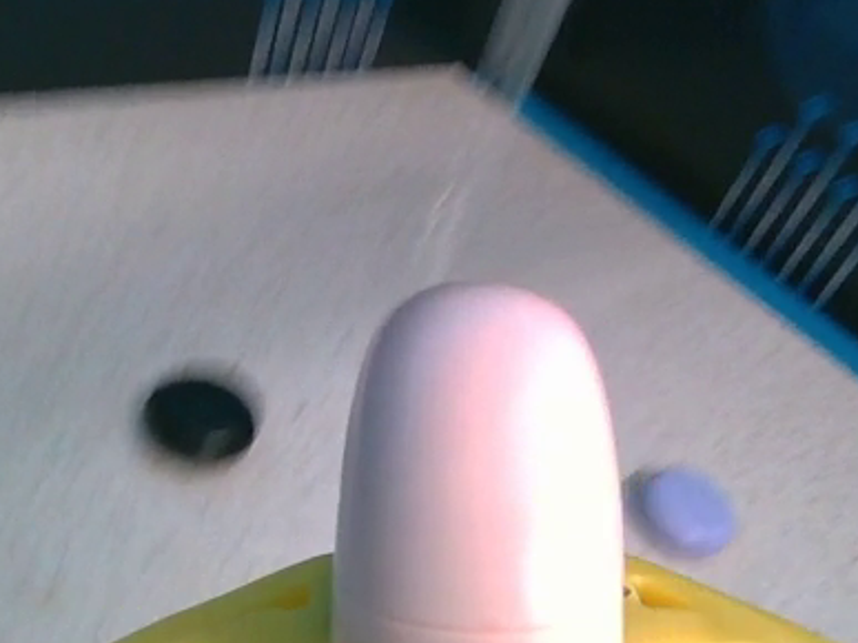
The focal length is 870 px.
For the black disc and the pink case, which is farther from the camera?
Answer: The black disc
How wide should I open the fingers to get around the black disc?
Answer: About 0.047 m
